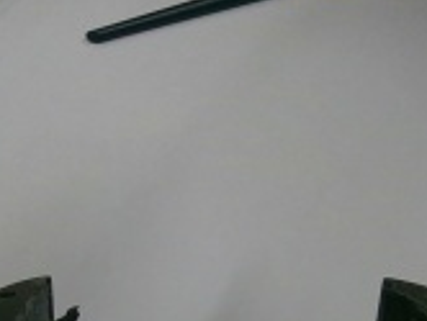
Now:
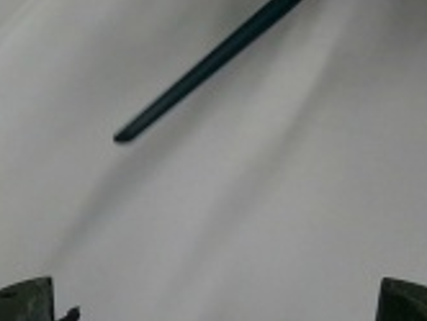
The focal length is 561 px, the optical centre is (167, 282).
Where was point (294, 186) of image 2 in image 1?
[340, 133]
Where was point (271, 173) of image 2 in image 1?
[317, 119]
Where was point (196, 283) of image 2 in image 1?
[238, 217]
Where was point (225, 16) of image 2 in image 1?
out of view
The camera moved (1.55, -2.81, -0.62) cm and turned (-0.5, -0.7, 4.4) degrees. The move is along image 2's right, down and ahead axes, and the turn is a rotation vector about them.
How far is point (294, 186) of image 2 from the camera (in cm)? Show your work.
In image 1: (340, 133)
Lens distortion: small
Corrected for the turn = (340, 133) rotated by (0.5, 0.7, -4.4) degrees = (336, 114)
Disparity in y = 114 - 186 = -72 px
Pixels from centre = 114 - 282 = -168 px
Depth = (focal length * move down - pixels from centre * move ahead) / disparity = (561 * (-2.81) - (-168) * (-0.62)) / (-72) = (-1576.41 - 104.16) / (-72) = -1680.57 / (-72) = 23.3 cm
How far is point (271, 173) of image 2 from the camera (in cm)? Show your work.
In image 1: (317, 119)
Lens distortion: small
Corrected for the turn = (317, 119) rotated by (0.5, 0.7, -4.4) degrees = (312, 102)
Disparity in y = 102 - 173 = -71 px
Pixels from centre = 102 - 282 = -180 px
Depth = (focal length * move down - pixels from centre * move ahead) / disparity = (561 * (-2.81) - (-180) * (-0.62)) / (-71) = (-1576.41 - 111.6) / (-71) = -1688.01 / (-71) = 23.8 cm
